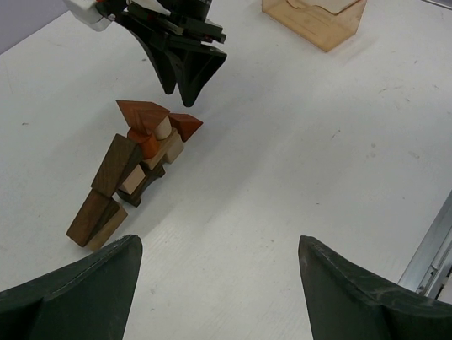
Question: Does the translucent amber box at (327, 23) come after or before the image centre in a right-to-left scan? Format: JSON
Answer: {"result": "before"}

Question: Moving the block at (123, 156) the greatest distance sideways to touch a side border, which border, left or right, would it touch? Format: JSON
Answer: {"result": "right"}

